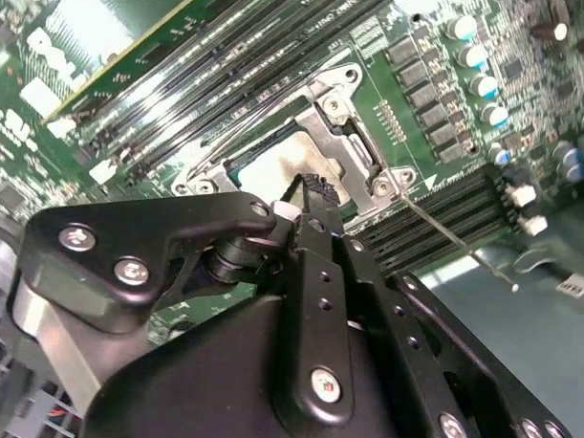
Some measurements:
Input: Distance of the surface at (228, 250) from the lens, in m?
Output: About 0.105m.
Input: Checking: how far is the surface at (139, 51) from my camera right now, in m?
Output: About 0.126m.
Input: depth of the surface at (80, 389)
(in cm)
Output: About 6.1cm.
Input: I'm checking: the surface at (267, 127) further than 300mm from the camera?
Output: No.
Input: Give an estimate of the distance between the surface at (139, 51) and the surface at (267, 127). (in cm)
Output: About 6.0cm.
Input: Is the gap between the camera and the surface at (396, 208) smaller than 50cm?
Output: Yes.
